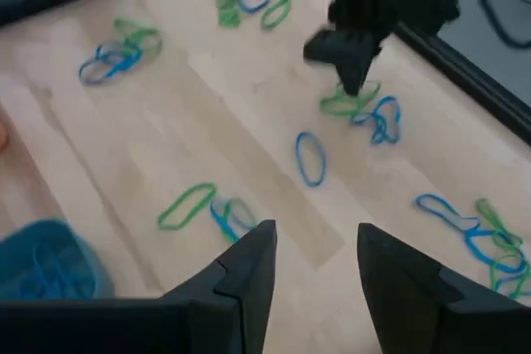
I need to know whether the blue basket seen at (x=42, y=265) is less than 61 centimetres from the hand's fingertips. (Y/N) Y
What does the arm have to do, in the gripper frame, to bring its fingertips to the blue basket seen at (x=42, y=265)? left by 26.6 centimetres, then down by 14.4 centimetres, then forward by 17.8 centimetres
